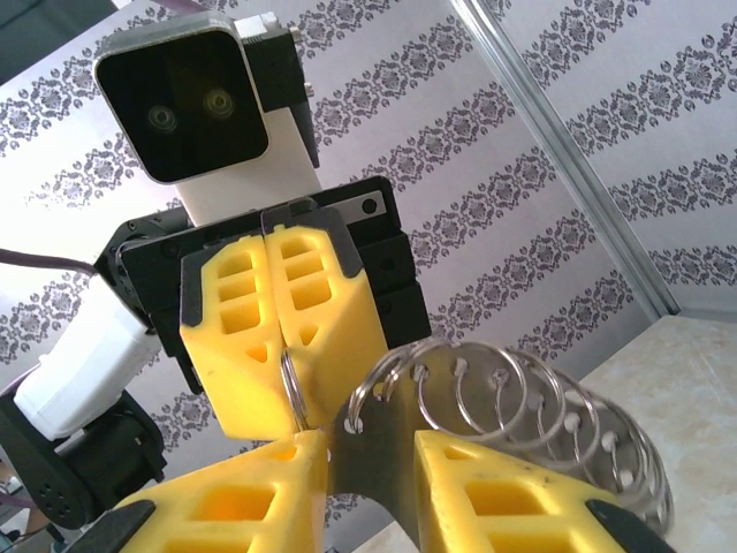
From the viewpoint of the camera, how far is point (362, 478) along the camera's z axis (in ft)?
0.328

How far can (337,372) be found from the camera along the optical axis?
0.106 m

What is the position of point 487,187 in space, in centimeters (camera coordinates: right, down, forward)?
(21.0, -16.6, 80.0)

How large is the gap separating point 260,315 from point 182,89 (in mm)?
75

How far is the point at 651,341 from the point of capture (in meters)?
0.741

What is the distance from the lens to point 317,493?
3.26 inches

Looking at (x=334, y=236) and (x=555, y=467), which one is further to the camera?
(x=334, y=236)

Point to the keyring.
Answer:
(372, 396)

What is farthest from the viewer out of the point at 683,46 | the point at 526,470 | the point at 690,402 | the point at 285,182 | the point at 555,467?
the point at 690,402

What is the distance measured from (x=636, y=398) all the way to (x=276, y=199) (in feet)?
2.158

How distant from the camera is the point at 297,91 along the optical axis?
155mm

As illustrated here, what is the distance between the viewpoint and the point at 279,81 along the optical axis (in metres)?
0.150

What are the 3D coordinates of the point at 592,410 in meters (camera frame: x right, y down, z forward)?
(0.051, 0.029, 0.102)

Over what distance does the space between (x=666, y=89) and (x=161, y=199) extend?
2.452 ft

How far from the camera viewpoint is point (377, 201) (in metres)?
0.179

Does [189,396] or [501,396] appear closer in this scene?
[501,396]

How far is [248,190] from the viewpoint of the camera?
0.170 metres

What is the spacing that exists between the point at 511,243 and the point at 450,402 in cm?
75.1
